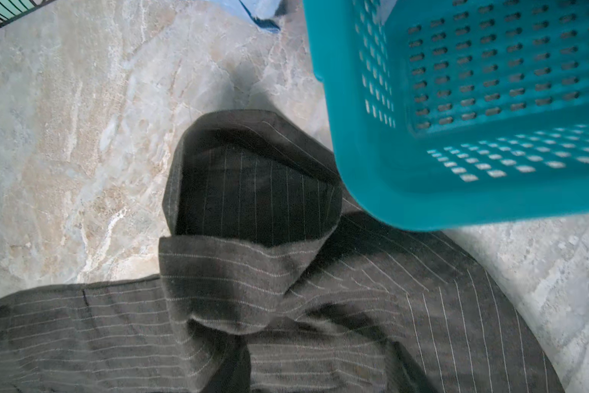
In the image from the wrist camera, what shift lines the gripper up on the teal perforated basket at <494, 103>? right: 12.3 centimetres, up: 7.0 centimetres
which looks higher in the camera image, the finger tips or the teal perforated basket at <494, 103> the teal perforated basket at <494, 103>
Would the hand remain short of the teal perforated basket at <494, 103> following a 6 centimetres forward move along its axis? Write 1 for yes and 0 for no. 1
